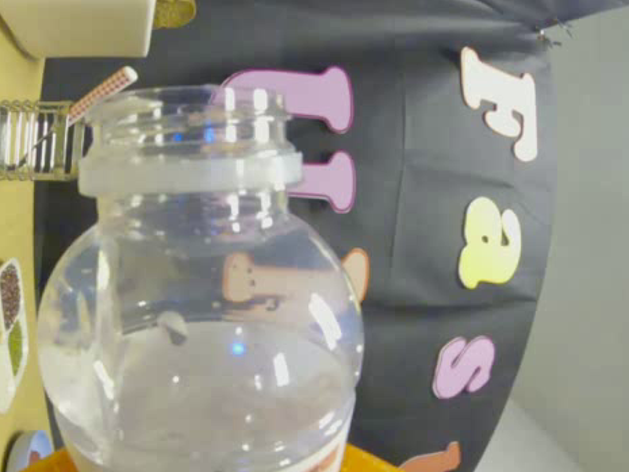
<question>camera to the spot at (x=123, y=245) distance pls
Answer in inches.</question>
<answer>2.9 in</answer>
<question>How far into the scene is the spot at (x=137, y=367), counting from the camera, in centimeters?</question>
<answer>6.8 cm</answer>
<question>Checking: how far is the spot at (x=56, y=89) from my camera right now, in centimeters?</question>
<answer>65.4 cm</answer>
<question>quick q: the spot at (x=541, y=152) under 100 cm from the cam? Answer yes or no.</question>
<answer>no</answer>
